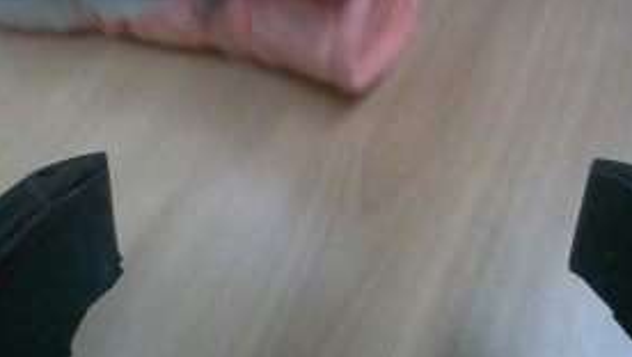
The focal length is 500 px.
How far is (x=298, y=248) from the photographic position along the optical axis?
0.145 m

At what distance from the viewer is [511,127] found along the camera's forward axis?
0.165 meters

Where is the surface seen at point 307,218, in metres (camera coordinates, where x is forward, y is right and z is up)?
(0.150, -0.003, -0.012)

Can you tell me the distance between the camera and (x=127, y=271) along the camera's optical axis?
143mm

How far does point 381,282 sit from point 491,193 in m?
0.044

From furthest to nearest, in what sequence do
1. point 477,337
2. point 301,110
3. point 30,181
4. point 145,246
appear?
1. point 301,110
2. point 145,246
3. point 477,337
4. point 30,181

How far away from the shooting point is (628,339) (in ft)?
0.411

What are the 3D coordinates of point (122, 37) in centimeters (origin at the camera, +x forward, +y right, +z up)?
(20.6, -8.3, 6.0)

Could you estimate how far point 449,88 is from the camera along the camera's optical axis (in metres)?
0.176

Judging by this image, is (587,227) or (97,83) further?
(97,83)

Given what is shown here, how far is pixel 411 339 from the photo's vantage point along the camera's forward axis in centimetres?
12.8

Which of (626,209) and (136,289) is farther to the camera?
(136,289)

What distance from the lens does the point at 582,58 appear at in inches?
7.12

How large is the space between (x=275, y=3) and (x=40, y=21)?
0.370ft

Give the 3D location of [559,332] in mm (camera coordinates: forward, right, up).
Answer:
(127, 61, -38)

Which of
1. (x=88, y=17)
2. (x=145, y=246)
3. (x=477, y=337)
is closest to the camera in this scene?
(x=477, y=337)

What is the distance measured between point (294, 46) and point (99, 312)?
99mm

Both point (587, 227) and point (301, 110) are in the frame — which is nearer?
point (587, 227)

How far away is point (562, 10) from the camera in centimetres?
19.6

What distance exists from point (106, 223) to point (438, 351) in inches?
3.38

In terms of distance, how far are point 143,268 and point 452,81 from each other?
0.122 metres

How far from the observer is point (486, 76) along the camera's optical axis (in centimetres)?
17.9

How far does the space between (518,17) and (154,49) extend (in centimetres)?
14.7
